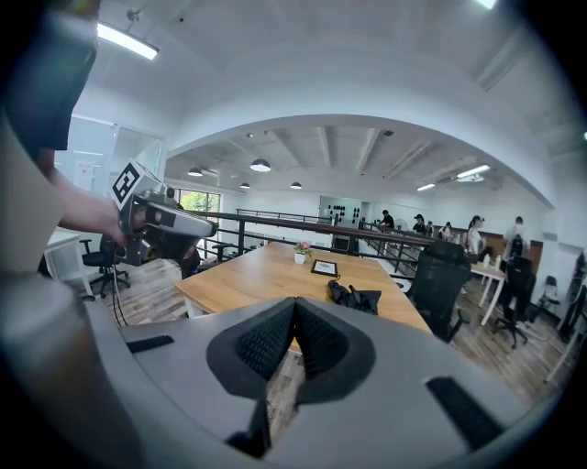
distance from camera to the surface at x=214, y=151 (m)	4.4
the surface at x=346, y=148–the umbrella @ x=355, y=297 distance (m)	5.0
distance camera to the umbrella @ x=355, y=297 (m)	0.4
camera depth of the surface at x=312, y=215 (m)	6.5
